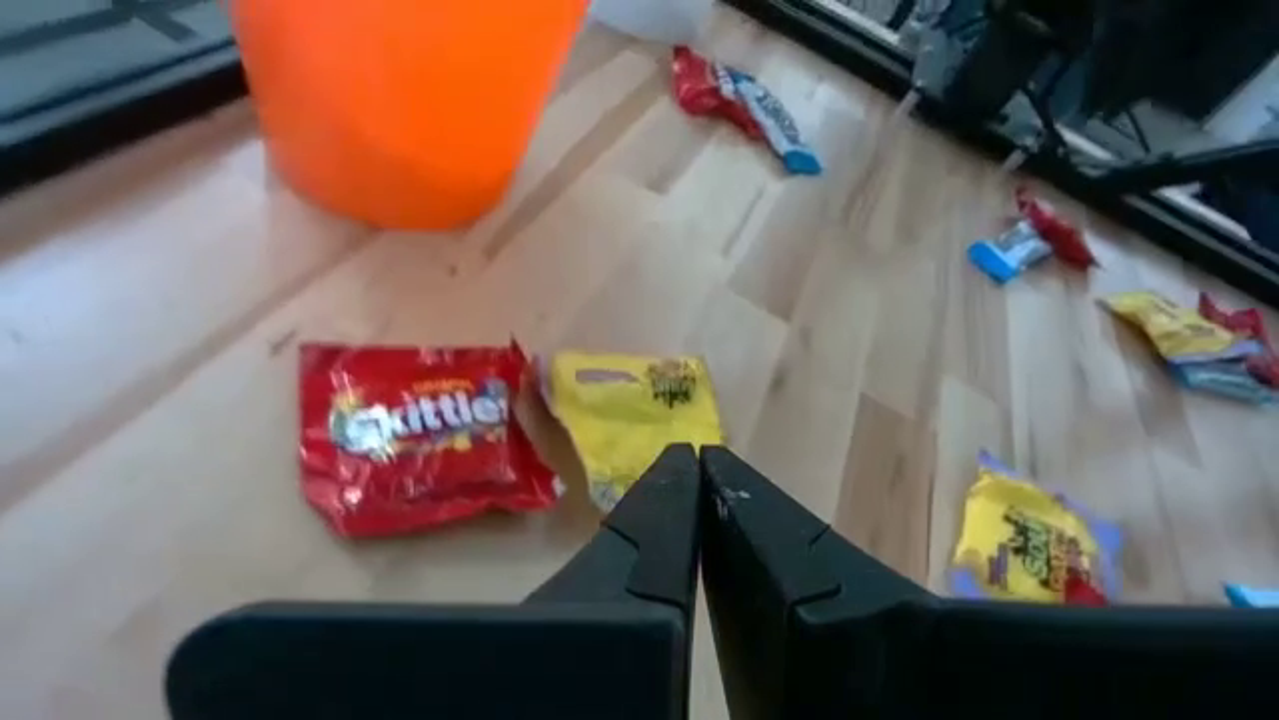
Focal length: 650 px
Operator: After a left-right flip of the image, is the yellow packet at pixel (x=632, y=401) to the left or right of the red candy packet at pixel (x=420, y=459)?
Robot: left
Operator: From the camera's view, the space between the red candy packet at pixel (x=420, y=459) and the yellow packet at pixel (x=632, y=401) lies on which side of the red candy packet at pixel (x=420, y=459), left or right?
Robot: right
